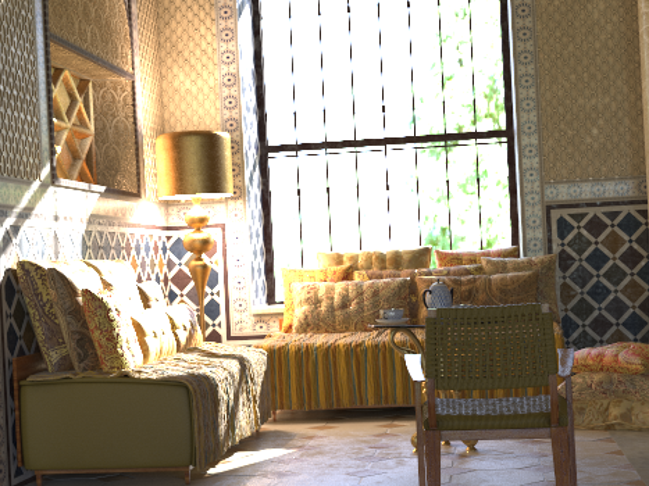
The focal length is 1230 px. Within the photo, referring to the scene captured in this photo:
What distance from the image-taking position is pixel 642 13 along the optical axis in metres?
11.6

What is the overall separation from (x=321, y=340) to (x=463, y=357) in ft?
17.9

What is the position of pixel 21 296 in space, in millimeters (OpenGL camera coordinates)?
(-2168, -383, -8726)

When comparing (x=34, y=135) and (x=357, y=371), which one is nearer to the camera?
(x=34, y=135)

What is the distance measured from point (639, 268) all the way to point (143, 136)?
5.11 m

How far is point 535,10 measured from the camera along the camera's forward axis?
493 inches

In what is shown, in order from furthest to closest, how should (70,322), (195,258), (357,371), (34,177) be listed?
1. (195,258)
2. (357,371)
3. (34,177)
4. (70,322)

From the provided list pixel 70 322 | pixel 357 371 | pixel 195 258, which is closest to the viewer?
pixel 70 322

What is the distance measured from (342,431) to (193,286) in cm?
299

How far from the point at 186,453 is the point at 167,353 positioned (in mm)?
1546

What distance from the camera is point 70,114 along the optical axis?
10.9 metres

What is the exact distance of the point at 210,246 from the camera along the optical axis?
39.6 feet

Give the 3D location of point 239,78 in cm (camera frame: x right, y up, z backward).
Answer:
(-89, 172, -1289)

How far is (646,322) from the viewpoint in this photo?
1235 cm

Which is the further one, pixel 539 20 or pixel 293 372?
pixel 539 20

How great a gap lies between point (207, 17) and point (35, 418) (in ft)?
19.3

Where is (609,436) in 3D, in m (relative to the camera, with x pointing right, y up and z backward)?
(2.21, -1.51, -9.63)

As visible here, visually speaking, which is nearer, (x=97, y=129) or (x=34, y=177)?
(x=34, y=177)

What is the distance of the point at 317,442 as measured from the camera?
1004 cm

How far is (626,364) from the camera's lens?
9991 mm

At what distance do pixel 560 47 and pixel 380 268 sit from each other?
2864 mm

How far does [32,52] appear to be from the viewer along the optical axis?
924 cm

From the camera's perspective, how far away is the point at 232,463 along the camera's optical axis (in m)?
9.17
